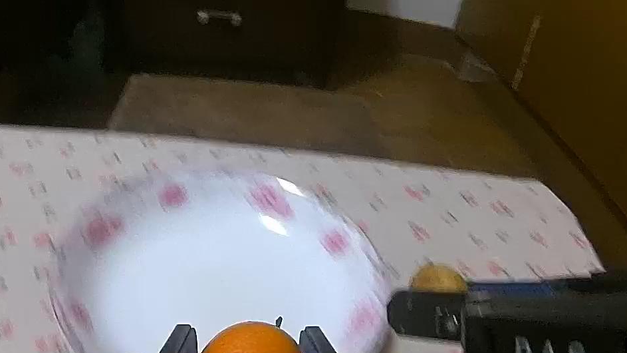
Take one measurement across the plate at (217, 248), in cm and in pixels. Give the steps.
Actual size ≈ 18.5 cm
Edges: (58, 268), (382, 262)
Apparent size = √((382 − 58)² + (268 − 262)²) = 324 px
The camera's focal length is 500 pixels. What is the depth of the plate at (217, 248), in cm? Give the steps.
Distance = focal length × actual size / apparent size = 500 × 18.5 / 324 = 28.5 cm
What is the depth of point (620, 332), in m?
0.08
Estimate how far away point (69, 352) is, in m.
0.25
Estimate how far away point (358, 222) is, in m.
0.36
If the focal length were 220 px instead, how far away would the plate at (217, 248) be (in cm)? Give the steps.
Distance = focal length × actual size / apparent size = 220 × 18.5 / 324 = 12.6 cm
